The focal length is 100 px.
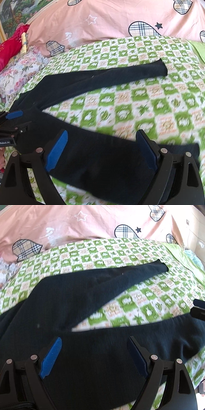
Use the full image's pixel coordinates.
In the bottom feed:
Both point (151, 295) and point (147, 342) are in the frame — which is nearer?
point (147, 342)

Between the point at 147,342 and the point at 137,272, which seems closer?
the point at 147,342

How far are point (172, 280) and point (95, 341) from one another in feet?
1.119

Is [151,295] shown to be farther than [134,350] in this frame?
Yes

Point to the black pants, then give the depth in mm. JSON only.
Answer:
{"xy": [80, 346], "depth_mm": 144}

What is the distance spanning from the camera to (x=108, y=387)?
0.111 metres

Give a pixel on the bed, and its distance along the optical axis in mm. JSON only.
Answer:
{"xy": [143, 305], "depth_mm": 224}

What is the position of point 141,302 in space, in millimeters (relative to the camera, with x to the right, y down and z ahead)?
(96, -12, 228)

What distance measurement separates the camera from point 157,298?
0.238m

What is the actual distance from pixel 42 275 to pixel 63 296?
0.532ft

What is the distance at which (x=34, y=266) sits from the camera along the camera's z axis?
0.303m

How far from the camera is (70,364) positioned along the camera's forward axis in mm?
126

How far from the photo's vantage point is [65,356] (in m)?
0.132

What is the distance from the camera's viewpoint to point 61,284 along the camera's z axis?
8.49 inches

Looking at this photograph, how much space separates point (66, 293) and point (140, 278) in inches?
8.45

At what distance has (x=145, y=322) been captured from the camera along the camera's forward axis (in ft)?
0.652

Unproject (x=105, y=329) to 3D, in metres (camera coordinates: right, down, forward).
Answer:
(0.005, 0.038, 0.165)

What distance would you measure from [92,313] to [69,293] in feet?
0.240

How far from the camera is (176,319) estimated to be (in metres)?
0.183
